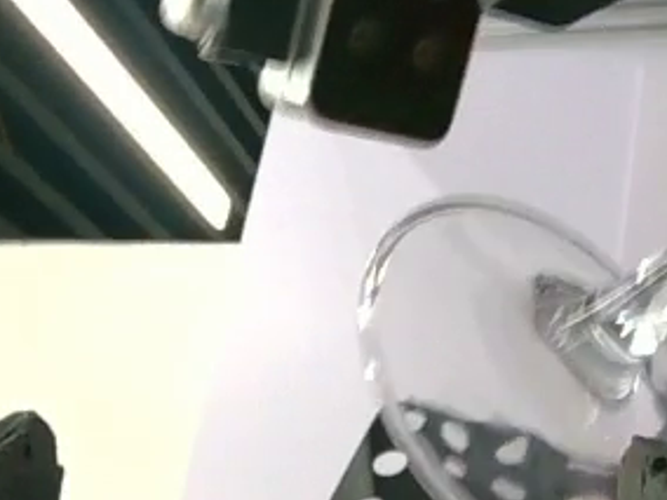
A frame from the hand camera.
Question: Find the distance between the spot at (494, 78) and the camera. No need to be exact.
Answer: I'd say 97cm.

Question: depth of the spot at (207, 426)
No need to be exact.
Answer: I'd say 90cm.

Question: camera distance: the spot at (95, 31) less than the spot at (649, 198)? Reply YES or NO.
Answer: NO.

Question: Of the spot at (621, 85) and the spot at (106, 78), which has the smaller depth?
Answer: The spot at (621, 85), by the look of it.

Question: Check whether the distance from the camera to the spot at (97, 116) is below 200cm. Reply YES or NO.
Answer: NO.

